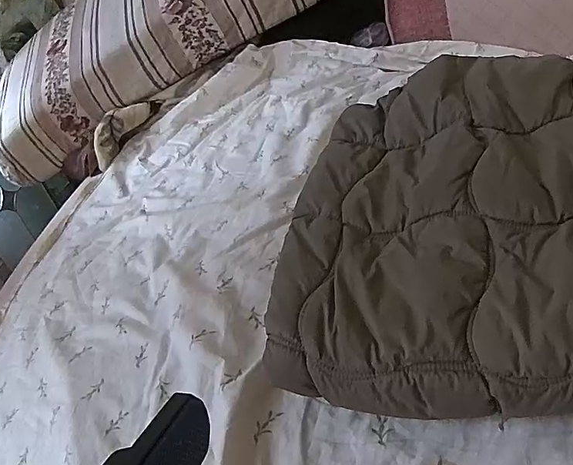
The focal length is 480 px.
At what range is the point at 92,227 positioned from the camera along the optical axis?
63.1cm

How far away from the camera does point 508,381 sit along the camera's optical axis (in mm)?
209

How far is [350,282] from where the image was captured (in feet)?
0.896

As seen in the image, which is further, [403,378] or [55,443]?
[55,443]

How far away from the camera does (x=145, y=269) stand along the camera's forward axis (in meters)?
0.501

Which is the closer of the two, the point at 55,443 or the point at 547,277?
the point at 547,277

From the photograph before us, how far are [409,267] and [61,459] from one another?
0.318 m

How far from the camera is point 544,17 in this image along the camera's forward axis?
1.915 ft

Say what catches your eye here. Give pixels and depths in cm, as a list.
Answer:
- bed (122,283): 49.6 cm

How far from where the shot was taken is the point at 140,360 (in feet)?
1.272

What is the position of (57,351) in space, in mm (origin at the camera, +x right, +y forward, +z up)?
(-241, 436, -113)

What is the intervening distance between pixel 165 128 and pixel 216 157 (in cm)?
17.0

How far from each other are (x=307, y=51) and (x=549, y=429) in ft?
2.272

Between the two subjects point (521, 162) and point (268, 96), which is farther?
point (268, 96)

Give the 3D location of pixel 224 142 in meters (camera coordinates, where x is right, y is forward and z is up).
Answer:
(-0.094, 0.688, 0.130)

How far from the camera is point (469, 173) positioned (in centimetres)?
28.9

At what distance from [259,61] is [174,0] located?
19.1 centimetres

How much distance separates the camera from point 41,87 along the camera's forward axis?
0.804 metres
